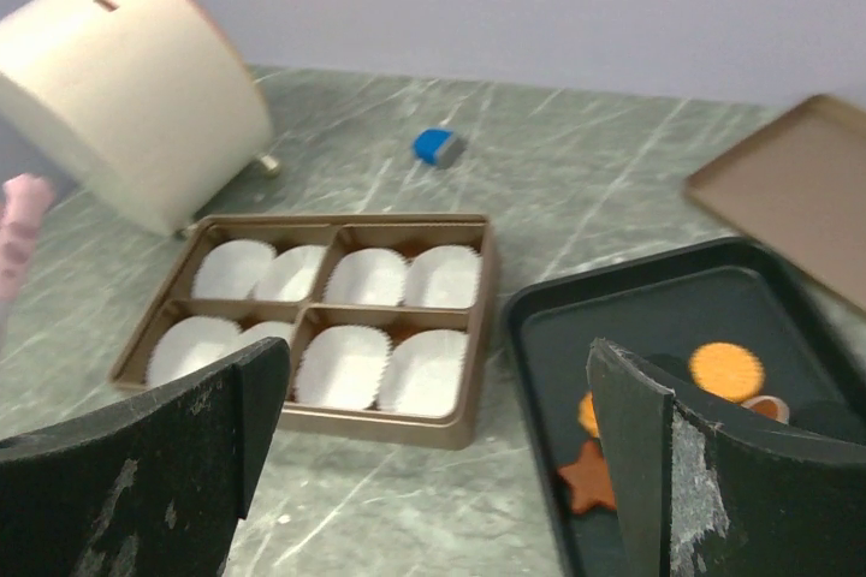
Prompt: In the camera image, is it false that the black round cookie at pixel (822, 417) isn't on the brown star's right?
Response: Yes.

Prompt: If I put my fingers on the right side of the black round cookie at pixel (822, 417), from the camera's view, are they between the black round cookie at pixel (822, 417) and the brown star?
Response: No.

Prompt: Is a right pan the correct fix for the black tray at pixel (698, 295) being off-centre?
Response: Yes.

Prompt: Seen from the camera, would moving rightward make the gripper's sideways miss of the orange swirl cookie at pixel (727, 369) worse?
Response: No.

